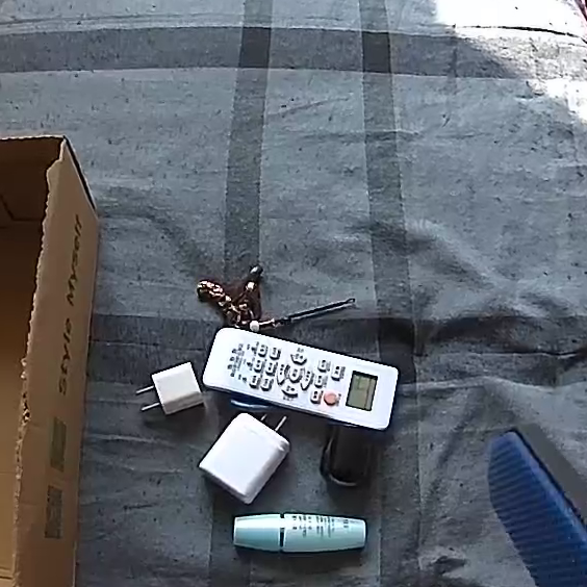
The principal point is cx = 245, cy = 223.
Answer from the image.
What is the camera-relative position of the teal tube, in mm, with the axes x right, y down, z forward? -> (40, 185, 387)
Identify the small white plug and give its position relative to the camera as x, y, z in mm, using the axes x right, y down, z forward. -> (-41, 98, 434)
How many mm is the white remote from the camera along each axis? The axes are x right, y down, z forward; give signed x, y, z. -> (46, 90, 442)
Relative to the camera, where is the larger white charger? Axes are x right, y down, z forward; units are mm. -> (7, 138, 414)
